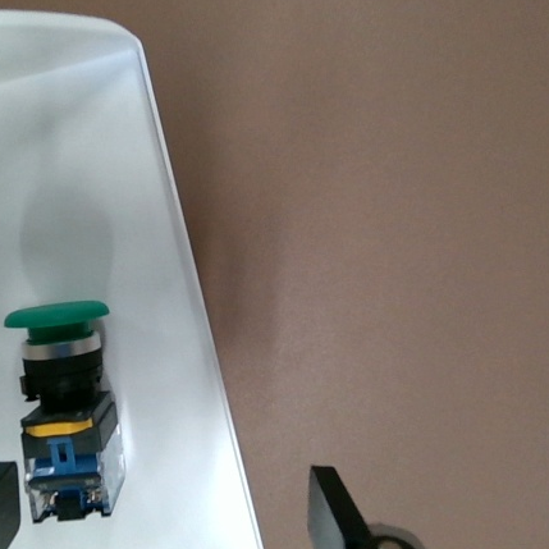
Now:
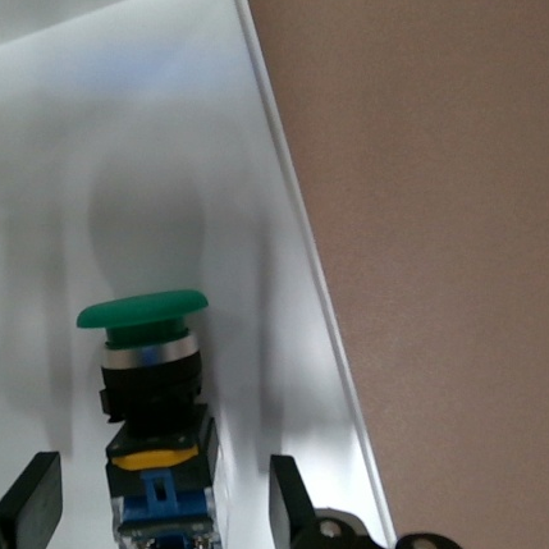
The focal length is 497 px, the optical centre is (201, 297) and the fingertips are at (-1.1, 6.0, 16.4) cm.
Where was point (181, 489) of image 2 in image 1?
[78, 453]
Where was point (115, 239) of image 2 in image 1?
[41, 254]
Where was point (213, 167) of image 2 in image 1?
[118, 200]
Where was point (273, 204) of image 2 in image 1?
[163, 233]
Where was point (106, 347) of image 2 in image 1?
[27, 343]
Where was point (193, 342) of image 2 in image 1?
[97, 341]
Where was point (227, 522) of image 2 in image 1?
[120, 482]
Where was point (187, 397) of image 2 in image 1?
[88, 383]
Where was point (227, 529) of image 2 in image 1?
[119, 486]
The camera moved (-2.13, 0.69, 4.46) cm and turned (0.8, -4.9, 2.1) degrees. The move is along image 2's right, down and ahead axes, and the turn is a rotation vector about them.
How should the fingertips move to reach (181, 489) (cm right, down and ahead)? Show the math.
Match in image 1: (78, 453)
Lens distortion: small
With the camera's turn undone = (78, 453) rotated by (-0.8, 4.9, -2.1) degrees = (128, 462)
Parallax in x = 128 - 181 = -53 px
Pixels from centre = 128 - 201 = -73 px
Depth = (focal length * move right - pixels from centre * move ahead) / parallax = (497 * (-2.13) - (-73) * 4.46) / (-53) = (-1058.61 - (-325.58)) / (-53) = -733.03 / (-53) = 13.8 cm
Right of the camera = (x - centre x) * depth / focal length = (181 - 201) * 13.8 / 497 = -0.6 cm
Down from the camera = (y - centre y) * depth / focal length = (489 - 297) * 13.8 / 497 = 5.3 cm
From the fingertips = (right, down, depth) - fingertips = (-0.6, 5.3, 13.8) - (-1.1, 6.0, 16.4) = (0.5, -0.7, -2.6) cm
Between the fingers? yes
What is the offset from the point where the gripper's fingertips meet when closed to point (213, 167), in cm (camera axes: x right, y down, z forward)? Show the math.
Match in image 1: (118, 200)
Lens distortion: small
With the camera's turn undone = (118, 200) rotated by (-0.8, 4.9, -2.1) degrees = (158, 210)
Parallax in x = 158 - 213 = -55 px
Pixels from centre = 158 - 201 = -43 px
Depth = (focal length * move right - pixels from centre * move ahead) / parallax = (497 * (-2.13) - (-43) * 4.46) / (-55) = (-1058.61 - (-191.78)) / (-55) = -866.83 / (-55) = 15.8 cm
Right of the camera = (x - centre x) * depth / focal length = (213 - 201) * 15.8 / 497 = 0.4 cm
Down from the camera = (y - centre y) * depth / focal length = (167 - 297) * 15.8 / 497 = -4.1 cm
From the fingertips = (right, down, depth) - fingertips = (0.4, -4.1, 15.8) - (-1.1, 6.0, 16.4) = (1.5, -10.1, -0.6) cm
Between the fingers? no
